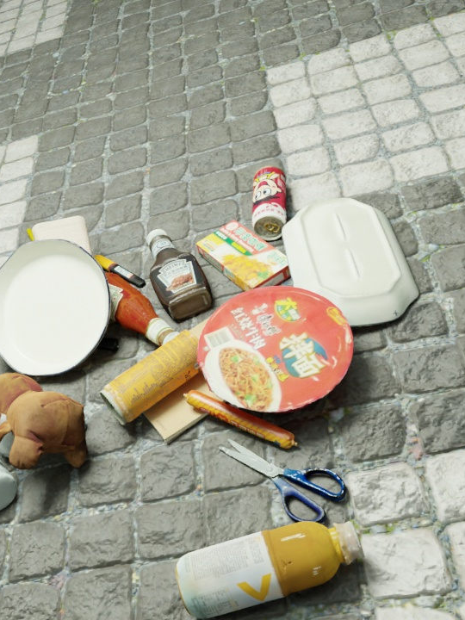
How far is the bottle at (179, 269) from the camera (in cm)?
122.7
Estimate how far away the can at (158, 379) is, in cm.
104.7
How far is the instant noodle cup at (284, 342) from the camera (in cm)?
100.2
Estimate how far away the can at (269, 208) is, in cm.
125.9
